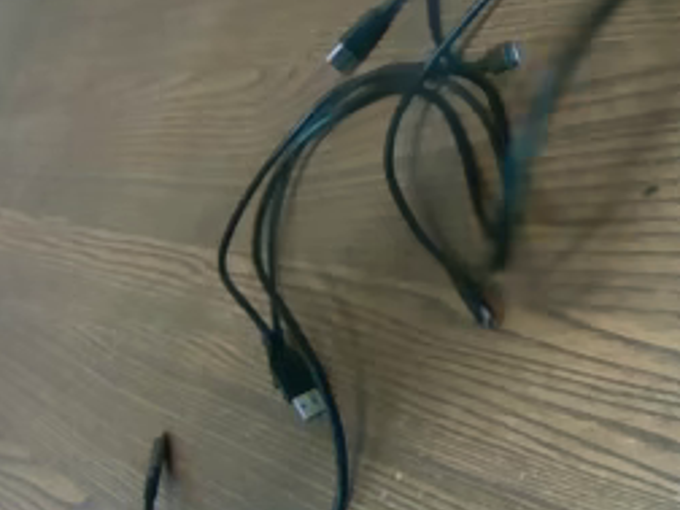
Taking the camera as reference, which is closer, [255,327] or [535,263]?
[535,263]

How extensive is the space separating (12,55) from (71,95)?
199mm

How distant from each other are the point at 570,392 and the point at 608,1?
177 mm

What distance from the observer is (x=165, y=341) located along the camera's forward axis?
54.9cm

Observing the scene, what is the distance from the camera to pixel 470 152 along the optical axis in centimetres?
40.7

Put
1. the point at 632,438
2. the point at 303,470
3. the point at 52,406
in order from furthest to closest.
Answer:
the point at 52,406 > the point at 303,470 > the point at 632,438

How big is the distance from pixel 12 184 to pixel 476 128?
55.3 centimetres

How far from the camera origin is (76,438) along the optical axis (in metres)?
0.588

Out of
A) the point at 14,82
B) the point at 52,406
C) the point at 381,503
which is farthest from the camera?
the point at 14,82

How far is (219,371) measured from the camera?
49.6cm

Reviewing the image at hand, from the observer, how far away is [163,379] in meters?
0.536

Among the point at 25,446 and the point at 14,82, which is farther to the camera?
the point at 14,82

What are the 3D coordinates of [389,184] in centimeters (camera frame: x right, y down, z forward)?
(2.7, -3.5, 44.4)

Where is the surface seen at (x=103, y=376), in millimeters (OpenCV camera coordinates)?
(-147, 79, 593)

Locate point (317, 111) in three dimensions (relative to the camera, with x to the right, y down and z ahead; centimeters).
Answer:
(-1.1, -8.1, 51.6)

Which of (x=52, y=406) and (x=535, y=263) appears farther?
(x=52, y=406)

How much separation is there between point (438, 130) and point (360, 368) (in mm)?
122

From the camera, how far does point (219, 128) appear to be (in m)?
0.596

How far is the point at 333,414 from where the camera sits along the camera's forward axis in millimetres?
410

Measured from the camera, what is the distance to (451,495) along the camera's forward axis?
1.133ft

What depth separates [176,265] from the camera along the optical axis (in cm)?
57.3

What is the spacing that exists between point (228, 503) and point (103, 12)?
0.534 m

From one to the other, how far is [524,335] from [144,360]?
28.8 cm
